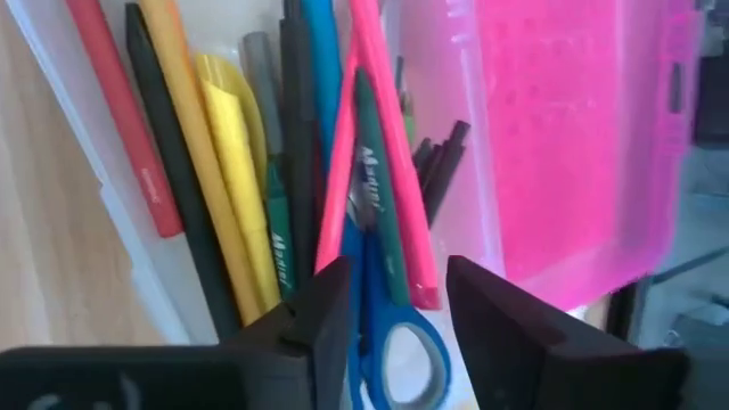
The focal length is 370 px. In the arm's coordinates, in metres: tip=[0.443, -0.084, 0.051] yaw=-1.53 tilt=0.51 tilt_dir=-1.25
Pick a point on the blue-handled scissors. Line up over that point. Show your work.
Blue-handled scissors: at (399, 346)
Spot straight below the gripper: (351, 240)
Gap right in the image ≈ 0.019 m
Gap up in the image ≈ -0.046 m
Image right, in the arm's axes = (cos(yaw), sin(yaw)) = (cos(-1.53), sin(-1.53)) = (0.041, -0.999)
Image up, in the arm's axes = (-sin(yaw), cos(yaw)) = (0.999, 0.041)
Move = gap right · image right + gap up · image up = 0.019 · (0.041, -0.999) + (-0.046) · (0.999, 0.041) = (-0.045, -0.021) m
Goal = tip + move = (0.443, -0.084) + (-0.045, -0.021) = (0.398, -0.105) m
Distance to move = √((-0.045)² + (-0.021)²) = 0.050 m
Lined up already (within 0.02 m)? 0.050 ≥ 0.02, so no
